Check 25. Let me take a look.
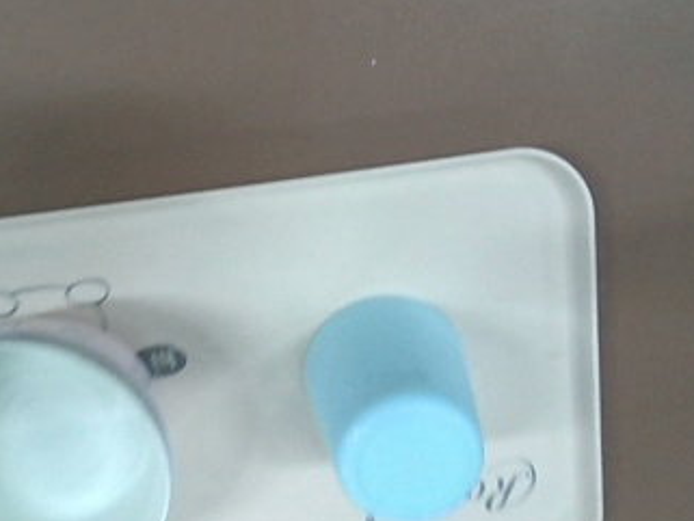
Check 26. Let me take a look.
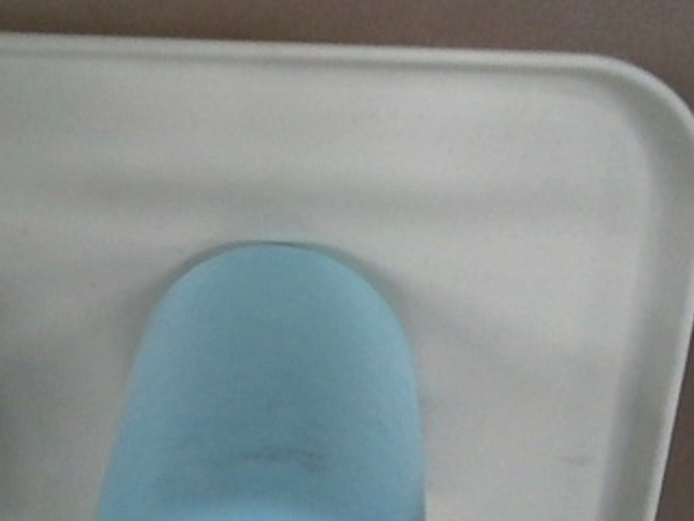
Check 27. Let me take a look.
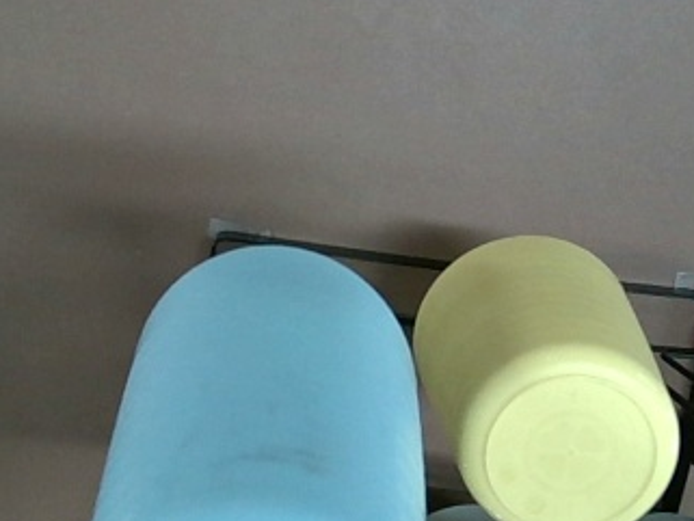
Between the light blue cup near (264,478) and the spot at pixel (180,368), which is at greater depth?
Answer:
spot at pixel (180,368)
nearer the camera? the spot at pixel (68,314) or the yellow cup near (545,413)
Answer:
yellow cup near (545,413)
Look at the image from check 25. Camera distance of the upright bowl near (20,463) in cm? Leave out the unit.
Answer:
37.2
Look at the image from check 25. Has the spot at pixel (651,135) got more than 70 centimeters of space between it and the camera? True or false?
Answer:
false
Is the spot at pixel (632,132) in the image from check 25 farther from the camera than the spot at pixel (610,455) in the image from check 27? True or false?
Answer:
true
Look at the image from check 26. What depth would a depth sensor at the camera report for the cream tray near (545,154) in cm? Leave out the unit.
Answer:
19.1
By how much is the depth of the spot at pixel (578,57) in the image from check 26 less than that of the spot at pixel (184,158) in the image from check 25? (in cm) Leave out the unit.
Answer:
17.4
